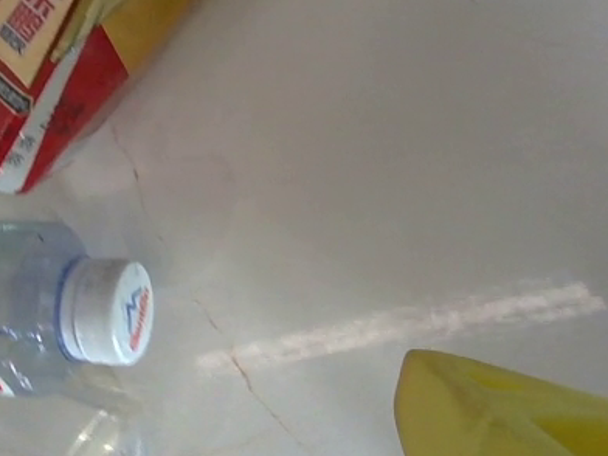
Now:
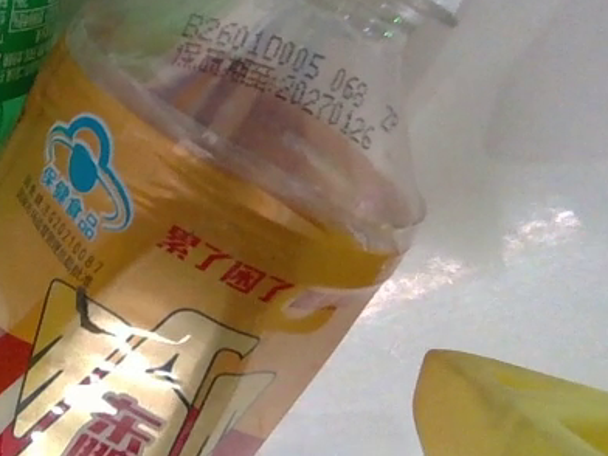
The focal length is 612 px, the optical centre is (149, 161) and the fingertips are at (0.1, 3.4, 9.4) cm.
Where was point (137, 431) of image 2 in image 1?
[48, 1]
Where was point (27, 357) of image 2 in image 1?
out of view
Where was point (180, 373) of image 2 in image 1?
out of view
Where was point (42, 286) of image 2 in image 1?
out of view
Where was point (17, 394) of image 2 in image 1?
out of view
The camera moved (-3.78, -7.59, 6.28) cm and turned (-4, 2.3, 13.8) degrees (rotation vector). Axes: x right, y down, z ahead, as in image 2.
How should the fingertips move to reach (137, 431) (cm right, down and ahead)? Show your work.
Match in image 1: (48, 1)
Lens distortion: small
With the camera's turn undone = (48, 1) rotated by (4, -2.3, -13.8) degrees = (-21, -14)
Shift in y = -14 - 431 = -445 px
Pixels from centre = -14 - 161 = -175 px
Depth = (focal length × move down - pixels from centre × move ahead) / shift = (612 × (-7.59) - (-175) × 6.28) / (-445) = (-4645.08 - (-1099)) / (-445) = -3546.08 / (-445) = 8.0 cm
Right of the camera = (x - centre x) × depth / focal length = (137 - 149) × 8.0 / 612 = -0.2 cm
Down from the camera = (y - centre y) × depth / focal length = (431 - 161) × 8.0 / 612 = 3.5 cm
From the fingertips = (right, down, depth) - fingertips = (-0.2, 3.5, 8.0) - (0.1, 3.4, 9.4) = (-0.3, 0.1, -1.4) cm
Would the fingertips close on that exact spot? yes
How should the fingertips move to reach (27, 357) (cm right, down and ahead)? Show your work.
Match in image 1: out of view, so can't triangulate
Depth ≈ 7.8 cm
Right of the camera = (x - centre x) × depth / focal length = (27 - 149) × 7.8 / 612 = -1.6 cm
Down from the camera = (y - centre y) × depth / focal length = (357 - 161) × 7.8 / 612 = 2.5 cm
From the fingertips = (right, down, depth) - fingertips = (-1.6, 2.5, 7.8) - (0.1, 3.4, 9.4) = (-1.7, -0.9, -1.6) cm
Would the fingertips close on that exact spot? maybe
